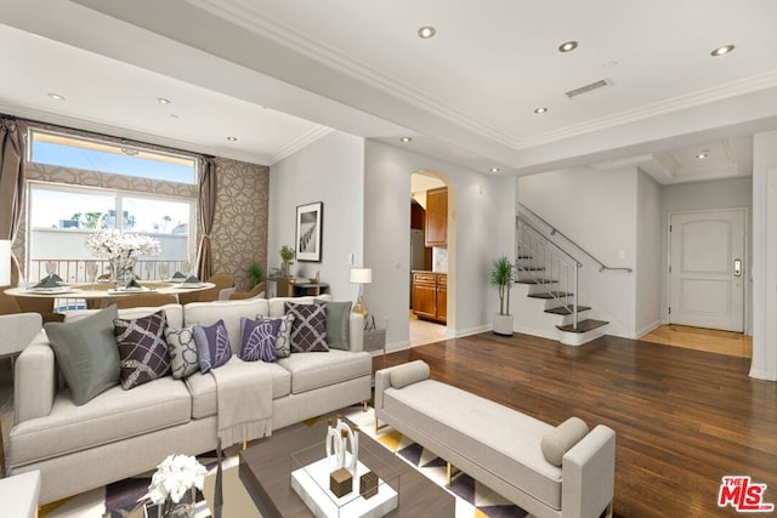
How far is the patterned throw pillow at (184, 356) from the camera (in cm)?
251.2
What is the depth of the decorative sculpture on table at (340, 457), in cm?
154.4
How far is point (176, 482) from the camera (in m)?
1.137
